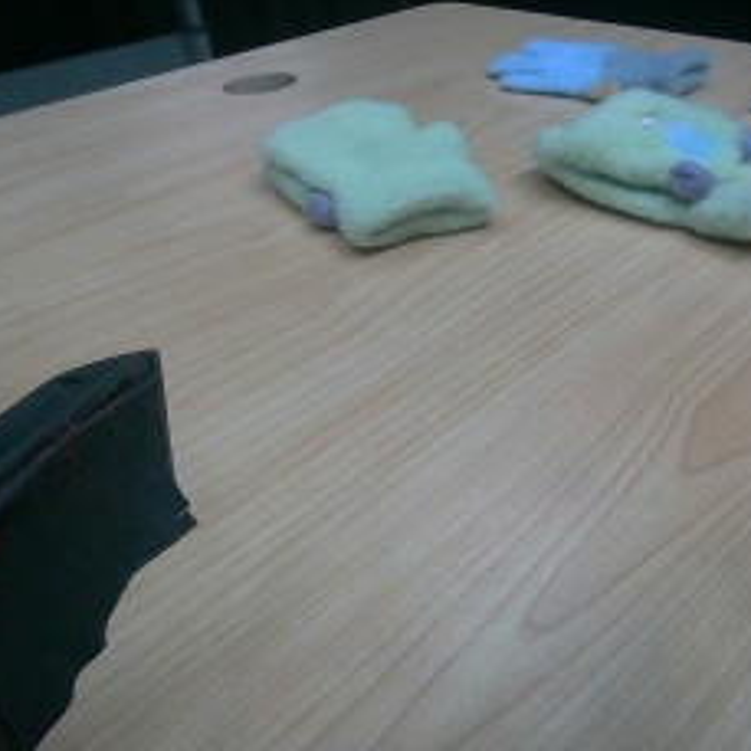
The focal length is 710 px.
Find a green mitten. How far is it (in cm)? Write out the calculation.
Position in the image: (382, 175)
Edge pixels: (284, 192), (467, 152)
Size in pixels = √((467 - 284)² + (192 - 152)²) = 187 px
Actual size ≈ 7.9 cm
Depth = focal length · actual size / size in pixels = 710 · 7.9 / 187 = 30.0 cm
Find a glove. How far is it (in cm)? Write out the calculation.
Position in the image: (568, 70)
Edge pixels: (493, 64), (703, 79)
Size in pixels = √((703 - 493)² + (79 - 64)²) = 211 px
Actual size ≈ 12.7 cm
Depth = focal length · actual size / size in pixels = 710 · 12.7 / 211 = 42.7 cm
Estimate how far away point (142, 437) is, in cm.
8.3
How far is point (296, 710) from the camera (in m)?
0.132
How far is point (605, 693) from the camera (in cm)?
13.1
